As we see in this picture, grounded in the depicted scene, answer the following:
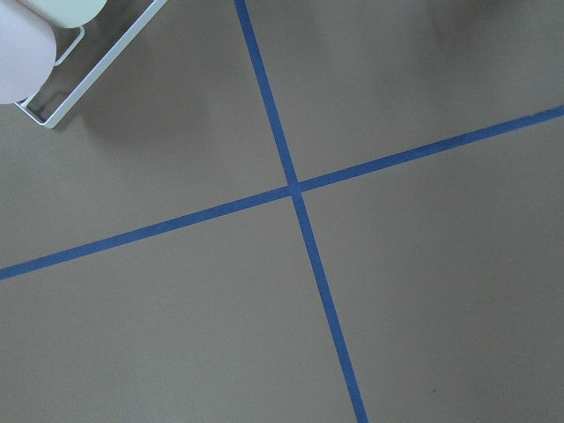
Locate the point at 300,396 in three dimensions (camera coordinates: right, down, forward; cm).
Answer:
(1.7, 17.0, 38.2)

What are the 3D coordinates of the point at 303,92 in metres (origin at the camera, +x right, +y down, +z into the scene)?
(0.020, -0.113, 0.384)

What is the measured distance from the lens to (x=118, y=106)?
1.262 ft

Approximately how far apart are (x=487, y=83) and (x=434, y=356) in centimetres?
26.0

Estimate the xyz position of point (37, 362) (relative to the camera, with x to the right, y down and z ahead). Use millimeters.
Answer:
(-230, 140, 383)

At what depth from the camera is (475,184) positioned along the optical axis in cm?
38.2

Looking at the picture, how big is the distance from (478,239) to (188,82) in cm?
30.8

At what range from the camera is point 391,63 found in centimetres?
38.4

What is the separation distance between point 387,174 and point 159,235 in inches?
8.70

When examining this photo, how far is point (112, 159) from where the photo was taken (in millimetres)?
384

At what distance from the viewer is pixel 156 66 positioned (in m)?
0.385

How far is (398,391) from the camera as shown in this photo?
381mm

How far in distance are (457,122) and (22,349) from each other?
460 millimetres

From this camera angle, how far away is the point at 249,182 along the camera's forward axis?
0.384 meters

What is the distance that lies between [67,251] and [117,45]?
196 millimetres

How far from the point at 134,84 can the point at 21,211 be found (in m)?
0.160

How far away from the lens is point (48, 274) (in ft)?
1.259

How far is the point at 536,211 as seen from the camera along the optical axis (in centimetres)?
38.2
